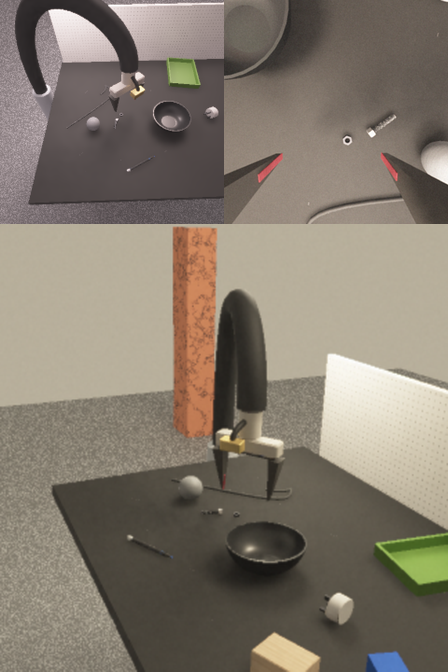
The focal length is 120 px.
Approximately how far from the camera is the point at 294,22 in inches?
6.71

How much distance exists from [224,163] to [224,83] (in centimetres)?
12.1

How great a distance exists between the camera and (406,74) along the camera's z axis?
17.1 cm

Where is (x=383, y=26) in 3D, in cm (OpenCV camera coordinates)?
(7.0, -12.6, 16.6)

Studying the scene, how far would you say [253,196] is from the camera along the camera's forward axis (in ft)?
0.65

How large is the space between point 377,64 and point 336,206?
0.767ft

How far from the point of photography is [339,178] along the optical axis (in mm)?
190

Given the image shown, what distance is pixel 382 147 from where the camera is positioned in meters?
0.18

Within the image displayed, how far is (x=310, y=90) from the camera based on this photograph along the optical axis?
178 millimetres

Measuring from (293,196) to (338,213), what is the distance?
0.08m

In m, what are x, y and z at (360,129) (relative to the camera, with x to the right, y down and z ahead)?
(0.040, 0.027, 0.181)

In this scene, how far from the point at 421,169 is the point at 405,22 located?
9.13 inches

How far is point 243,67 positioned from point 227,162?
14.7 cm

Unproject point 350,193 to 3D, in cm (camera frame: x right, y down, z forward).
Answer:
(2.5, 13.4, 19.1)

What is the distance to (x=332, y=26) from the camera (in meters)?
0.17

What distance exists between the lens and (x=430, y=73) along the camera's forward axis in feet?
0.56

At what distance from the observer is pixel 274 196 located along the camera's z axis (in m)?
0.20
